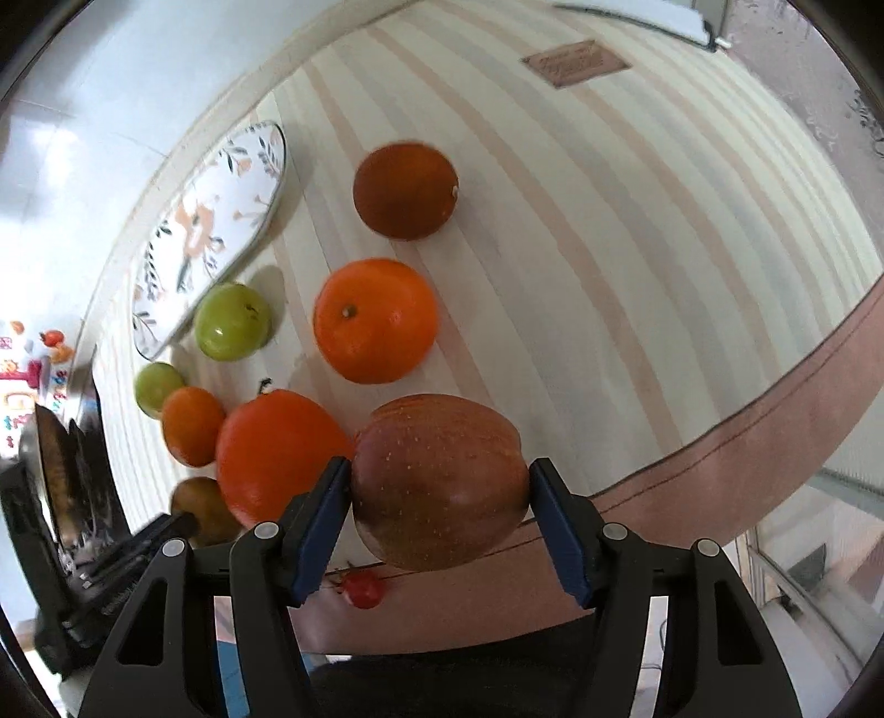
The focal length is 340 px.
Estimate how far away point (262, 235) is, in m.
0.22
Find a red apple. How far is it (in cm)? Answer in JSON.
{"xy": [438, 479], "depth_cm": 8.5}
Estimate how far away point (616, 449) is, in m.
0.15
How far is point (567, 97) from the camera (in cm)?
15.6
